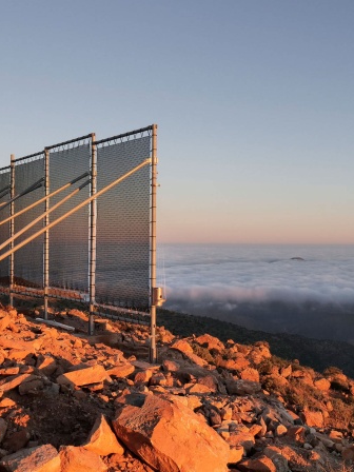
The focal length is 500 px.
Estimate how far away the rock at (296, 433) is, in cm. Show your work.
Edges: (286, 433), (305, 433)
True size: about 26.9 cm
Size in the image = 305 - 286 = 19 px
Distance = focal length * true size / size in the image = 500 * 26.9 / 19 = 707.9 cm
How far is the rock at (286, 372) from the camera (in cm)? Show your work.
Edges: (288, 365), (288, 377)
True size: about 31.5 cm
Size in the image = 377 - 365 = 12 px
Distance = focal length * true size / size in the image = 500 * 31.5 / 12 = 1312.5 cm
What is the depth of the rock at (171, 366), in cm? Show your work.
Edges: (161, 366), (179, 366)
True size: about 32.3 cm
Size in the image = 179 - 161 = 18 px
Distance = focal length * true size / size in the image = 500 * 32.3 / 18 = 897.2 cm
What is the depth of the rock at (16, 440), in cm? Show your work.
Edges: (4, 447), (30, 434)
True size: about 28.6 cm
Size in the image = sqrt((30 - 4)^2 + (447 - 434)^2) = 29 px
Distance = focal length * true size / size in the image = 500 * 28.6 / 29 = 493.1 cm
